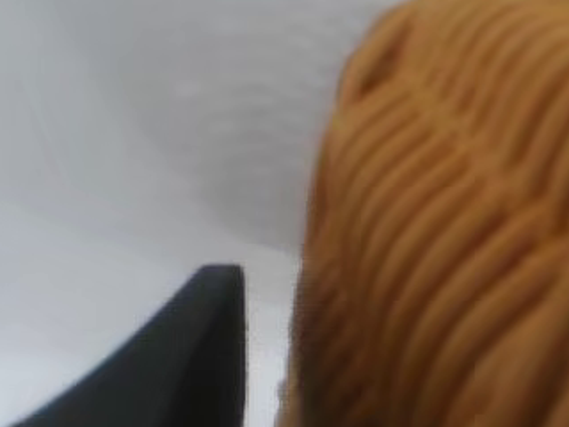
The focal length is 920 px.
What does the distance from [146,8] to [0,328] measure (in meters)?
0.084

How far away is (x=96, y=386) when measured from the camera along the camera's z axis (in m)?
0.090

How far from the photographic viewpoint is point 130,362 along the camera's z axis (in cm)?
9.4

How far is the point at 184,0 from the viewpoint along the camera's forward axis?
0.639ft

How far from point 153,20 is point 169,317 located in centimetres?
10.6

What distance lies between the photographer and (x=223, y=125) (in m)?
0.210

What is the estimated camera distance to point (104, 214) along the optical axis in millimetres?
215

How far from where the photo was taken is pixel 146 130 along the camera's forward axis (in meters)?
0.207

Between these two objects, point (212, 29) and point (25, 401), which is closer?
point (212, 29)

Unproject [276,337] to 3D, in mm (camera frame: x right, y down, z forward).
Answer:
(-2, 31, 241)

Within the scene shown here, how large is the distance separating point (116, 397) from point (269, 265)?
0.472 ft

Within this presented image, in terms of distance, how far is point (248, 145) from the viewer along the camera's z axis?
0.213 metres

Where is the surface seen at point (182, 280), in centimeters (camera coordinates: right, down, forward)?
(-2.4, 1.6, 22.7)

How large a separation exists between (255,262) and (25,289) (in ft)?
0.173

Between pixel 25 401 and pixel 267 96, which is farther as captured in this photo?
pixel 25 401

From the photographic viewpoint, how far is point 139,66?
20.0 centimetres

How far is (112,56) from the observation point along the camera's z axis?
198 mm

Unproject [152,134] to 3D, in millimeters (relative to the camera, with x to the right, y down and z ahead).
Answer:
(-29, -18, 208)

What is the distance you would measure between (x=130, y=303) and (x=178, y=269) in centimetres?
1.4
